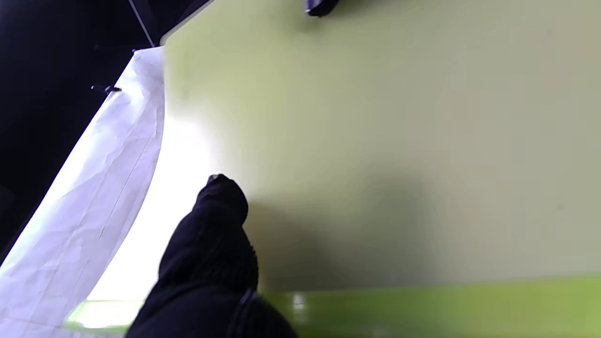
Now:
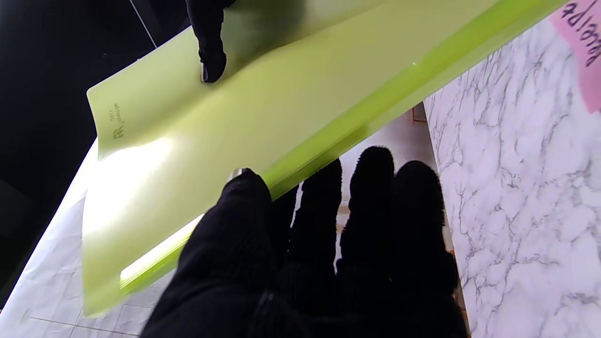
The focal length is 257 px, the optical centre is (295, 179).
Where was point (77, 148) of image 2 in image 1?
[64, 141]
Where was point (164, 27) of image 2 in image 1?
[160, 22]
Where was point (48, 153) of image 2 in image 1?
[33, 145]
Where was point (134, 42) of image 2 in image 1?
[127, 35]
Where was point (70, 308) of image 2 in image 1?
[51, 308]
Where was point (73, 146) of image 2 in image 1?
[60, 139]
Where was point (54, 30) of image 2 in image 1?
[45, 18]
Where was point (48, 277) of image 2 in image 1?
[28, 274]
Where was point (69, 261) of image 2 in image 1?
[52, 258]
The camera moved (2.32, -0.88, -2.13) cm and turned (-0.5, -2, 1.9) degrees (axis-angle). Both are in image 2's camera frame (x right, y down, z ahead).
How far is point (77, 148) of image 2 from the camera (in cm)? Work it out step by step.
Same point in image 1: (64, 141)
Lens distortion: small
Without the rotation = (64, 141) rotated by (0.5, 2, -1.9) degrees = (78, 147)
Shift in x = 78 − 77 = 1 px, too small to triangulate
Estimated depth ≈ 247.9 cm
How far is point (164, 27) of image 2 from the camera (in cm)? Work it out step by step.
Same point in image 1: (160, 22)
Lens distortion: small
Without the rotation = (160, 22) rotated by (0.5, 2, -1.9) degrees = (166, 26)
Shift in x = 166 − 164 = 2 px, too small to triangulate
Estimated depth ≈ 307.5 cm
